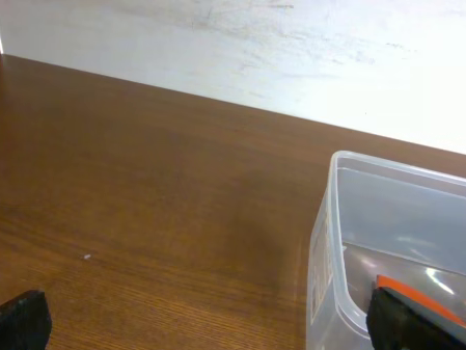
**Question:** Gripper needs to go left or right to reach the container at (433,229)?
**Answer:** Right, I think.

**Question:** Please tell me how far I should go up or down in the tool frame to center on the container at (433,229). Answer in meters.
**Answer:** Go 0.107 metres down.

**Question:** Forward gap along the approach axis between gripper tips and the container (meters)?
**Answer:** About 0.205 metres, forward only.

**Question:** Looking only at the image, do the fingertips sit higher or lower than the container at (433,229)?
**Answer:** In the image, the fingertips appear lower than the container at (433,229).

